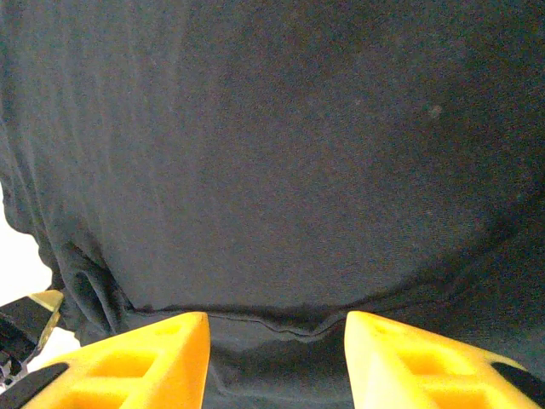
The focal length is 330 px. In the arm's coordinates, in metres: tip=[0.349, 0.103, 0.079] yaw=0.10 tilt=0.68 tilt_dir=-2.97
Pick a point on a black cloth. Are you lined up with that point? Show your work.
Black cloth: pixel (275, 166)
Spot straight below the gripper: (373, 231)
Gap right in the image ~ -0.050 m
Gap up in the image ~ 0.016 m
Image right, in the arm's axes = (cos(yaw), sin(yaw)) = (cos(0.10), sin(0.10)) = (0.995, 0.100)
Image up, in the arm's axes = (-sin(yaw), cos(yaw)) = (-0.100, 0.995)
Move = gap right * image right + gap up * image up = -0.050 * (0.995, 0.100) + 0.016 * (-0.100, 0.995) = (-0.051, 0.011) m
Goal = tip + move = (0.349, 0.103) + (-0.051, 0.011) = (0.298, 0.114) m
Length of the move = sqrt((-0.051)**2 + 0.011**2) = 0.052 m
Lined up (within 0.02 m)? 0.052 >= 0.02, so no
